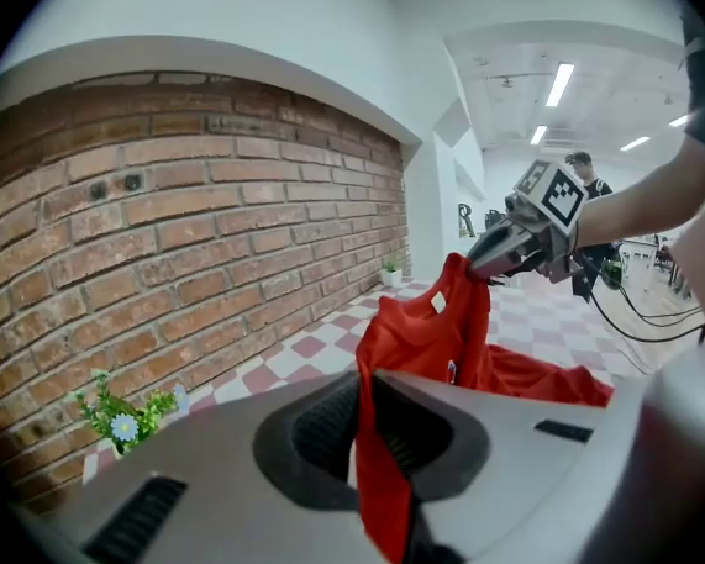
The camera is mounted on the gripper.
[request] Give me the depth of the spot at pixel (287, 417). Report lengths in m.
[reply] 0.059 metres
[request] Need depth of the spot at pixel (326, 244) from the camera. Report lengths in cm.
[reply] 58.4 centimetres
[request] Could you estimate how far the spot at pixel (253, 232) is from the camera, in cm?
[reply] 41.2 centimetres
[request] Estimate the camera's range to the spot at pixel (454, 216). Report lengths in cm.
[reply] 105.7 centimetres
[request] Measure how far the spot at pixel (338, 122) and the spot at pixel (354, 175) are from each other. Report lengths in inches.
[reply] 8.1 inches
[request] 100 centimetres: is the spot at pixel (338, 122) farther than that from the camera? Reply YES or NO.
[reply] NO
